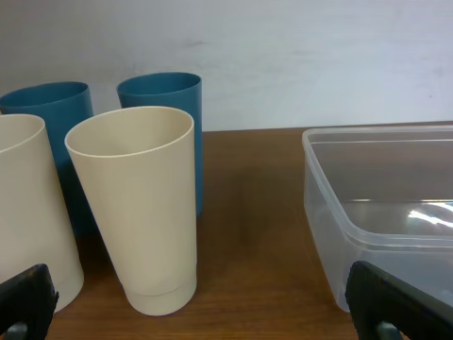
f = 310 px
Report the distance the container at x=405, y=194 lies ahead of the fingertips along the gripper's heading. Roughly is fine. Tell me briefly.

About 26 cm, forward only.

Still short of the blue cup at x=158, y=84 after the jaws advance 16 cm straight ahead? Reply YES or NO.

YES

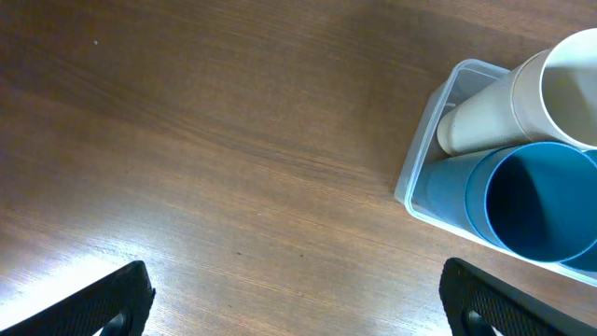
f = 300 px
Report the distance the container at x=476, y=74 lies ahead of the fingertips along the gripper's heading. Roughly is fine. Tell me briefly.

About 27 cm, forward only.

Still short of the blue cup at x=532, y=186 after the jaws advance 30 cm straight ahead? Reply YES or NO.

NO

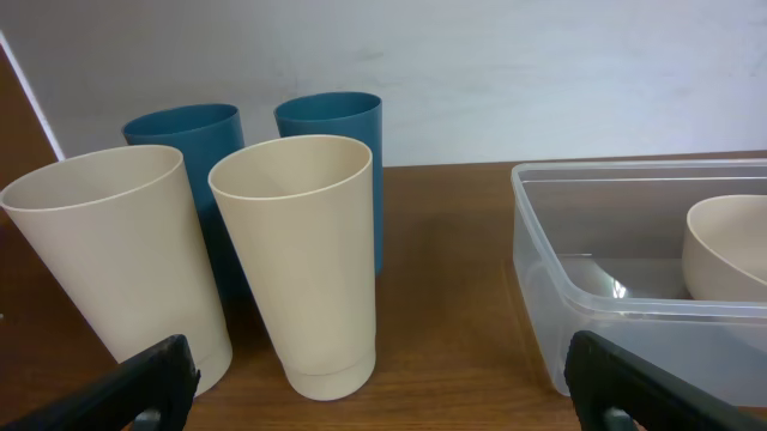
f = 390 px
Report the distance the container at x=601, y=216 lies ahead of the fingertips along the gripper's heading. Roughly is fine. Tell me briefly.

About 26 cm, forward only.

Still short of the blue cup at x=198, y=129 after the jaws advance 10 cm straight ahead? Reply YES or NO.

YES

